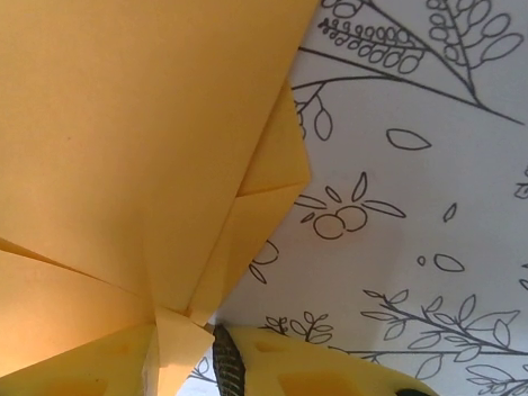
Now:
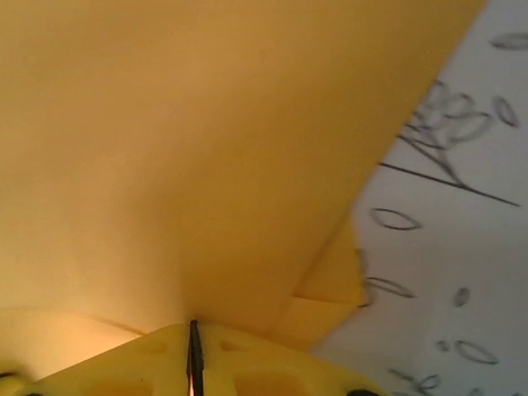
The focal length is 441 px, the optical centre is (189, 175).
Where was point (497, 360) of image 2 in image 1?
[463, 269]
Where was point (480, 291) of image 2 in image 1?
[467, 206]
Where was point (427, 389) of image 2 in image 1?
[396, 304]
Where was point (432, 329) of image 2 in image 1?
[416, 246]
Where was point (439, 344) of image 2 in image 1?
[418, 259]
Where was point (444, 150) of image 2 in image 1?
[471, 70]
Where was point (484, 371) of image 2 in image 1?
[451, 279]
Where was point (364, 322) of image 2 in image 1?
[350, 246]
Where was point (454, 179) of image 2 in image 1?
[472, 99]
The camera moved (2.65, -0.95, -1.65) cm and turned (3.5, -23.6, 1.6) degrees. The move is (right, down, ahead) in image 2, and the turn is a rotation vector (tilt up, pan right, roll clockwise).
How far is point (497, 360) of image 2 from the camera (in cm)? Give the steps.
Match in image 1: (463, 269)
Lens distortion: small
Corrected for the turn = (463, 269) rotated by (-3.5, 23.6, -1.6) degrees = (847, 338)
Disparity in x = 847 - 497 = 350 px
Pixels from centre = 847 - 189 = 658 px
Depth = (focal length * move right - pixels from centre * move ahead) / disparity = (441 * 2.65 - 658 * (-1.65)) / 350 = (1168.65 - (-1085.7)) / 350 = 2254.35 / 350 = 6.4 cm
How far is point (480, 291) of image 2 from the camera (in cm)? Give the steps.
Match in image 1: (467, 206)
Lens distortion: small
Corrected for the turn = (467, 206) rotated by (-3.5, 23.6, -1.6) degrees = (845, 241)
Disparity in x = 845 - 480 = 365 px
Pixels from centre = 845 - 189 = 656 px
Depth = (focal length * move right - pixels from centre * move ahead) / disparity = (441 * 2.65 - 656 * (-1.65)) / 365 = (1168.65 - (-1082.4)) / 365 = 2251.05 / 365 = 6.2 cm
